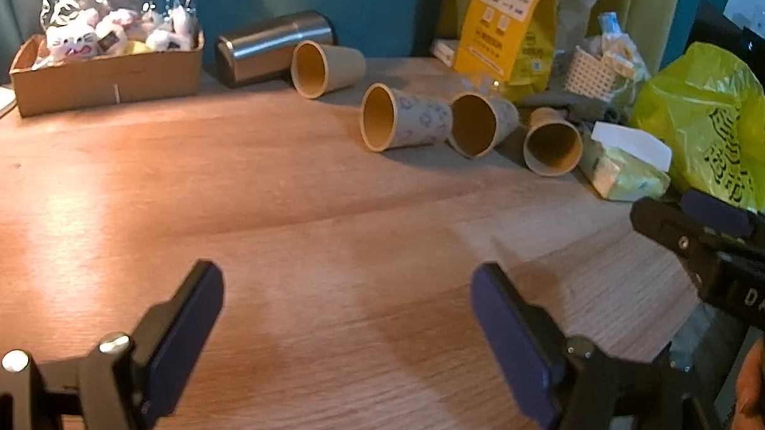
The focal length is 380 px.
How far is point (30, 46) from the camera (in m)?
0.379
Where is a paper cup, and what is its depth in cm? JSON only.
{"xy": [396, 118], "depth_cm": 37.5}
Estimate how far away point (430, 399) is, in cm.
20.6
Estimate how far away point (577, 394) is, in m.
0.057
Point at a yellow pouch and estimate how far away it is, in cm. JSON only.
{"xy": [507, 34], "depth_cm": 51.2}
